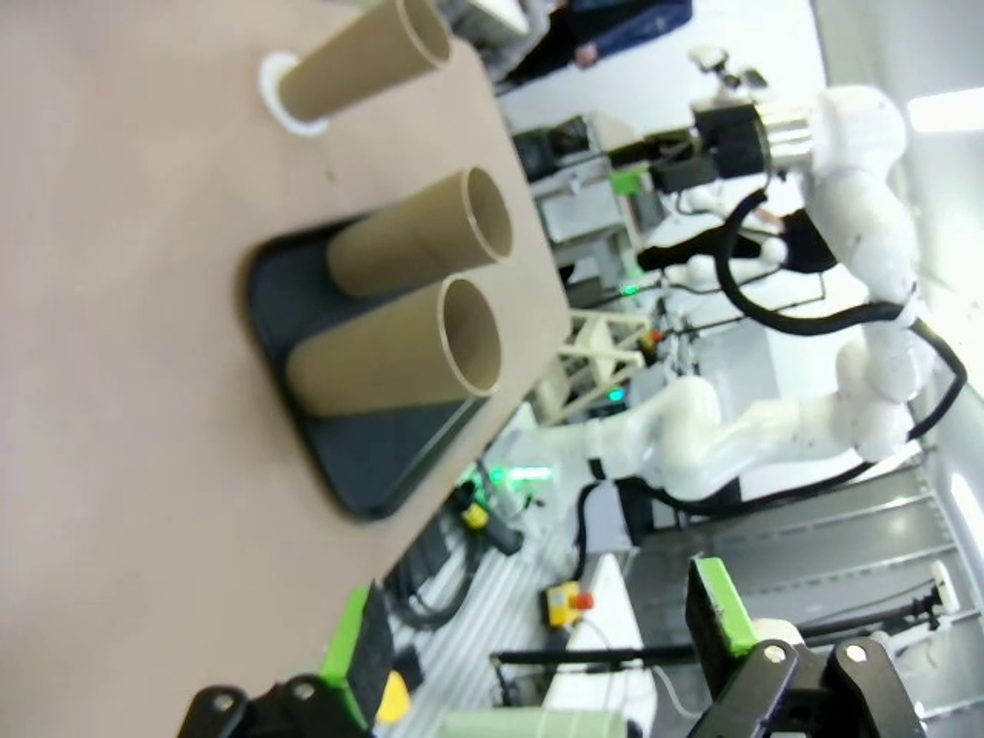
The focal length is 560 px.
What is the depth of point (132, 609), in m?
0.27
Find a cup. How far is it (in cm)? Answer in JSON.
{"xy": [449, 229], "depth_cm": 42.6}
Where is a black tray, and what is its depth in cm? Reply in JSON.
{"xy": [374, 457], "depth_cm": 50.9}
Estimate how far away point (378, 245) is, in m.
0.46
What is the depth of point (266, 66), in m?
0.45
